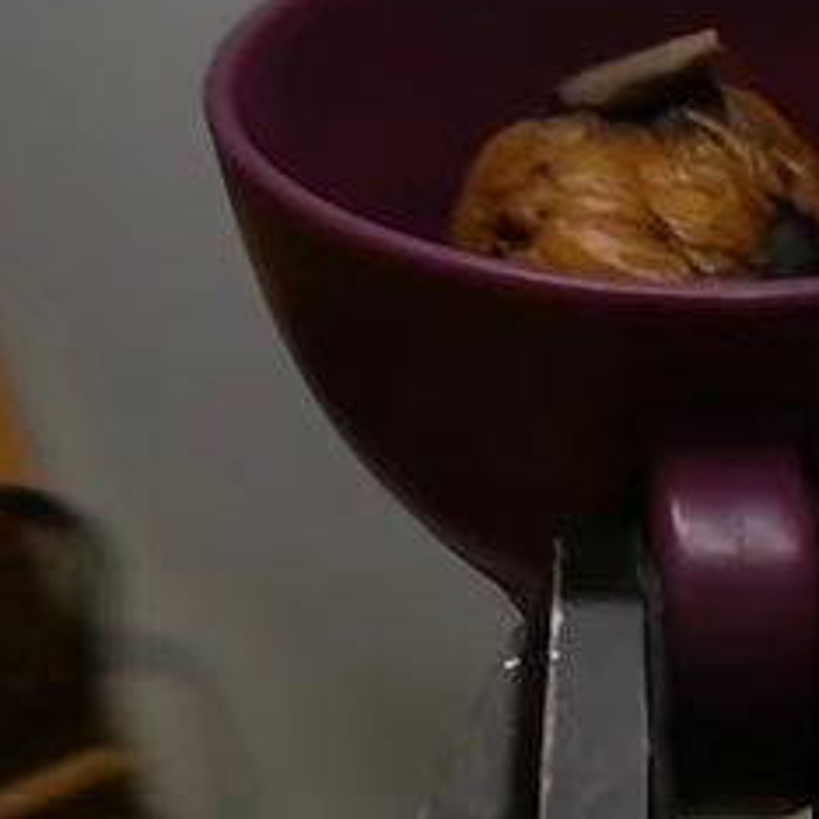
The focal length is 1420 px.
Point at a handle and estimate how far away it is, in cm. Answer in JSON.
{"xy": [736, 551], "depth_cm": 9.3}
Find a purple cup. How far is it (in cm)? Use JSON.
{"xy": [512, 397], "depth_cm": 11.1}
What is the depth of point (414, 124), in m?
0.182
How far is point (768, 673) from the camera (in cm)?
9.1
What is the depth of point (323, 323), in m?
0.123
